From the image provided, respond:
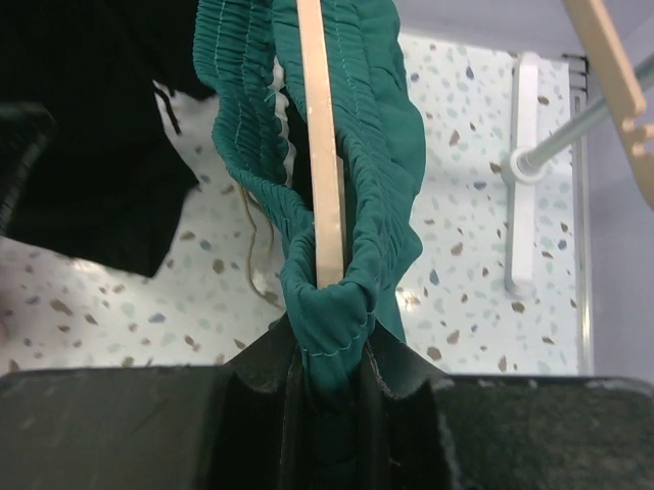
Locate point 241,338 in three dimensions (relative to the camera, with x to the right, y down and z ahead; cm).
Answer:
(-11.6, 10.8, 49.9)

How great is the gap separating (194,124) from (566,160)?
54.8 centimetres

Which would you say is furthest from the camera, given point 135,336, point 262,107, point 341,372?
point 135,336

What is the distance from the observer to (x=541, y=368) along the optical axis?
1.749ft

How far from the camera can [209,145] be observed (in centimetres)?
54.7

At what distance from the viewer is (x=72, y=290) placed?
48.8 centimetres

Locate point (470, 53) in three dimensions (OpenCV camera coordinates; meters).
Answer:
(0.213, -0.311, 0.626)

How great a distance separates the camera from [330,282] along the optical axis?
102mm

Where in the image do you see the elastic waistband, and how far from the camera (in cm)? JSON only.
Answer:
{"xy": [353, 123], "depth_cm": 14.2}

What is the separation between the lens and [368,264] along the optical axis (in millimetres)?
98

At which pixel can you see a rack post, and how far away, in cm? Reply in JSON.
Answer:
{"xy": [524, 176], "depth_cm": 55.9}

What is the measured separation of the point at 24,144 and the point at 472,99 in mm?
581

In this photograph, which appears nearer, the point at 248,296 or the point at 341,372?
the point at 341,372

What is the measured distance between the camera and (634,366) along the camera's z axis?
51.4cm

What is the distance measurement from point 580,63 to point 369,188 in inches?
28.82

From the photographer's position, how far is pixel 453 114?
59.9 centimetres

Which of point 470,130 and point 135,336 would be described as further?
point 470,130

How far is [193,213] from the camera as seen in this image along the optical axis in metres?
0.524

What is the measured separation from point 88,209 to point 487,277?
1.658ft

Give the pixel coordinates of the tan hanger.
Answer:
(321, 152)
